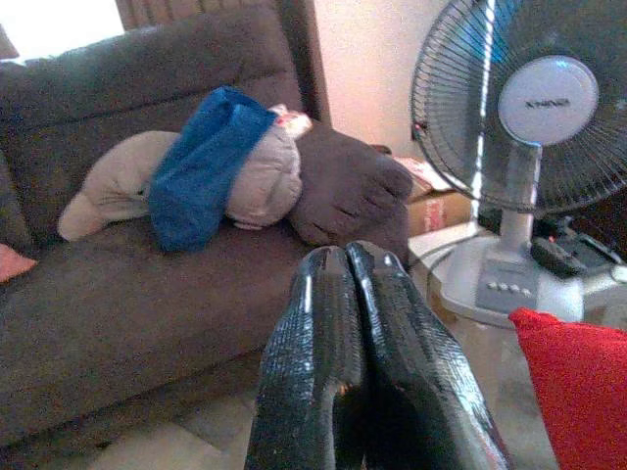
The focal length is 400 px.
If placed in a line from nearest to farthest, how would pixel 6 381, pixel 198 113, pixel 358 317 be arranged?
1. pixel 358 317
2. pixel 6 381
3. pixel 198 113

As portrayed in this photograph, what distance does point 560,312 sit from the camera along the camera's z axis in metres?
0.646

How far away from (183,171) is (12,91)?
59.5 centimetres

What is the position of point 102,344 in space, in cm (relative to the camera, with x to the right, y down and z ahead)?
(-40.5, 20.4, 74.1)

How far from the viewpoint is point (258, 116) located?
0.849 meters

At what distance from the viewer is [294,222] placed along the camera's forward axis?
2.779ft

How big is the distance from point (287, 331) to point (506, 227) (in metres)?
0.767

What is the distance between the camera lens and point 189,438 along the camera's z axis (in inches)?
36.95

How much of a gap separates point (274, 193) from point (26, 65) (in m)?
0.774

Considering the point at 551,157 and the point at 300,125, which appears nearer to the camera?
the point at 551,157

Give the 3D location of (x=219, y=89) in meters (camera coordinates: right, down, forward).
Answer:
(-0.216, -0.324, 0.872)

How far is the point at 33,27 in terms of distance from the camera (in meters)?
1.114

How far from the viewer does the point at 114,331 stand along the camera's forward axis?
2.459 ft

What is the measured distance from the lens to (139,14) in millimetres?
1158

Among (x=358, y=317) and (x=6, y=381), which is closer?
(x=358, y=317)

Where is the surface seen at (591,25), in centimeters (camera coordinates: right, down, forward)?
(33.6, -25.9, 48.5)

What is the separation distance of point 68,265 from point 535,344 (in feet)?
2.974

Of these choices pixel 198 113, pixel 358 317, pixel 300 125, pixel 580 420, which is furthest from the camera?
pixel 300 125

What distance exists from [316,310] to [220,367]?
0.880 meters

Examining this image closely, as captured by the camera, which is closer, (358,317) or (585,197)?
(358,317)

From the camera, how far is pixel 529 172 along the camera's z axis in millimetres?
565

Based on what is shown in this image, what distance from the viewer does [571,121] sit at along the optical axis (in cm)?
46.2

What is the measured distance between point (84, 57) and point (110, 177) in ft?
1.159
